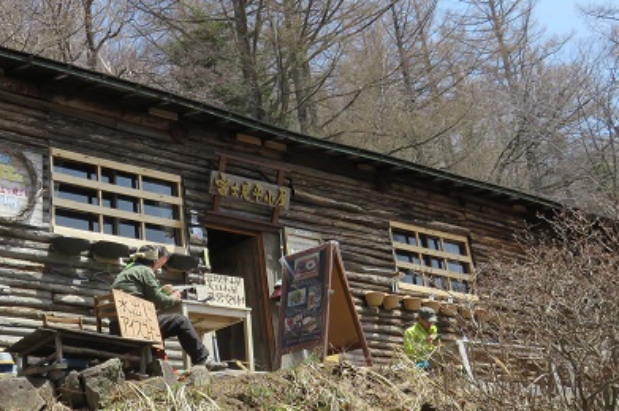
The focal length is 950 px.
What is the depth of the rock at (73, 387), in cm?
785.5
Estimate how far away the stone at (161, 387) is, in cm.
773.0
